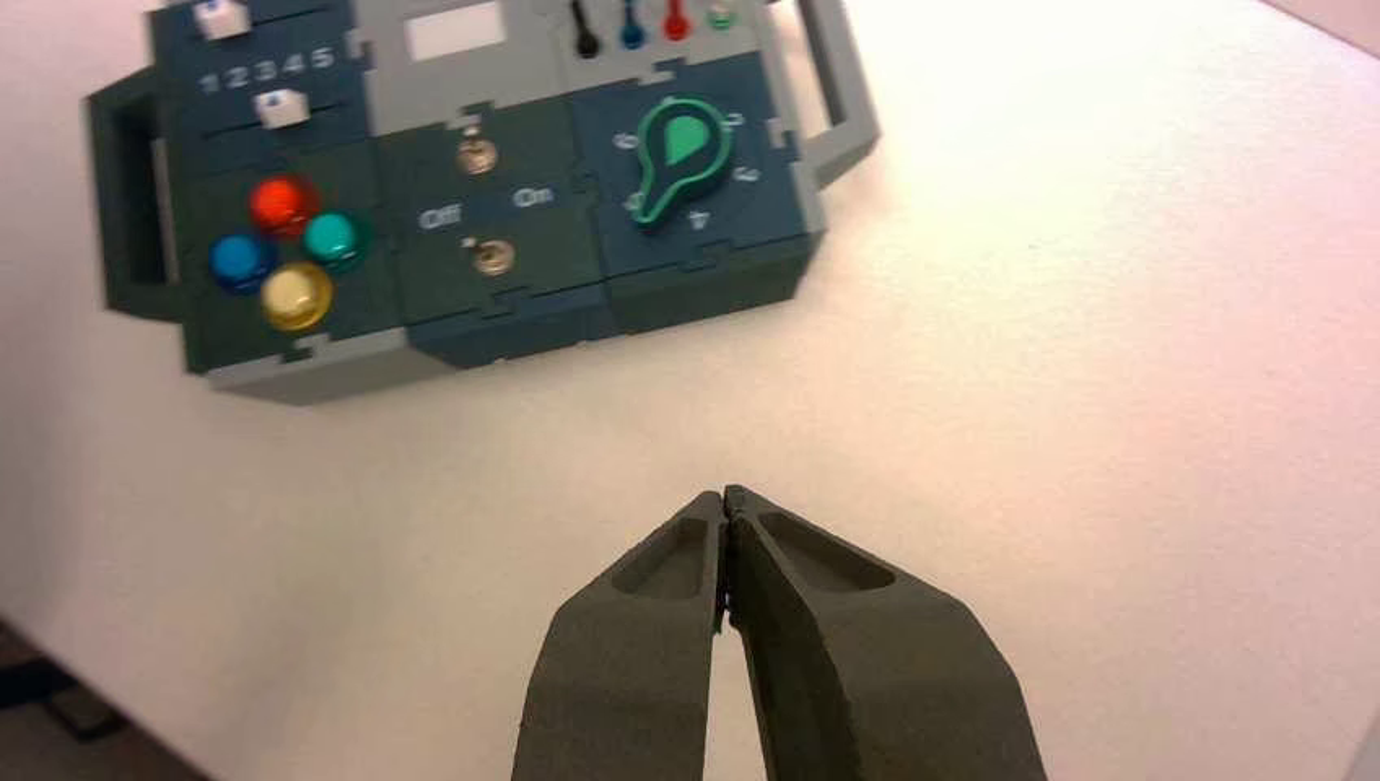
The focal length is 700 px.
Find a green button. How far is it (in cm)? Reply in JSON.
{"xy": [332, 239], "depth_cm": 32.8}
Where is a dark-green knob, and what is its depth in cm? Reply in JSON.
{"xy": [676, 150], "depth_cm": 31.5}
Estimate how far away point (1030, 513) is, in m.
0.390
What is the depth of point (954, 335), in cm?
40.7
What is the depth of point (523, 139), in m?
0.342
